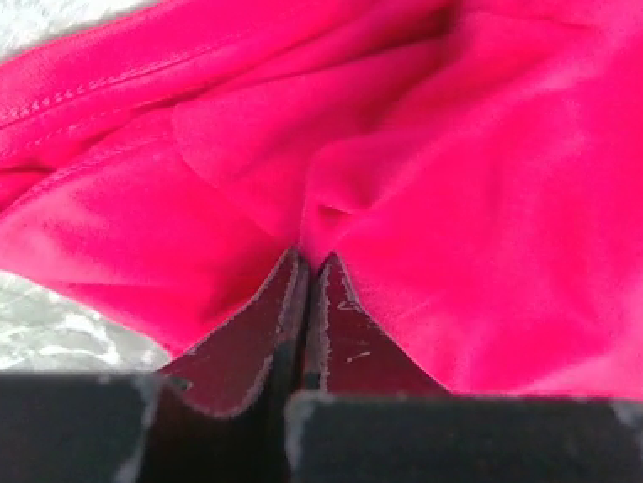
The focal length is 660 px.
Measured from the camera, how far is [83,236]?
0.170 metres

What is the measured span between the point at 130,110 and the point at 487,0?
0.091 m

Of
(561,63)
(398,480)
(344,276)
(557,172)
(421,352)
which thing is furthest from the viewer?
(421,352)

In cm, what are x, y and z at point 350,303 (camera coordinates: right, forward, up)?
(0.5, 11.0, -1.0)

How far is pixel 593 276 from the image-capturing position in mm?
189

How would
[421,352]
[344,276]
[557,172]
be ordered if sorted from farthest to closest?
[421,352], [557,172], [344,276]

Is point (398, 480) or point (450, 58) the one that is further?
point (450, 58)

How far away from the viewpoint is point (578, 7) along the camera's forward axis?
0.473 feet

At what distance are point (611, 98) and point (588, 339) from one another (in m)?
0.077

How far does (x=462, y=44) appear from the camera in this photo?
153mm

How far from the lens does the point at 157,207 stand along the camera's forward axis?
172mm

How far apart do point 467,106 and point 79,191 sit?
0.098 metres

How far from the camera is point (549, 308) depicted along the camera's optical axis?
0.643 feet

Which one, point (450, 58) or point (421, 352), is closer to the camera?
point (450, 58)

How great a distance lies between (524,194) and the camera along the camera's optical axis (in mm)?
173

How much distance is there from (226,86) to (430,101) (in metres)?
0.050

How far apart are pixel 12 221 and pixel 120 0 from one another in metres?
0.060

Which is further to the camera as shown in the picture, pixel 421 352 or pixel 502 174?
pixel 421 352

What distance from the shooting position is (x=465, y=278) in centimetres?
18.7

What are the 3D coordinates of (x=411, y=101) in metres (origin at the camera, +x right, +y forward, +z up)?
(0.022, 0.160, 0.035)

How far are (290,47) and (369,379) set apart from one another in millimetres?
103

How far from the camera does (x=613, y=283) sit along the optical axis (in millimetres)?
189

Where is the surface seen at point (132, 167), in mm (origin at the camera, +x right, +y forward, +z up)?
(-47, 164, 19)
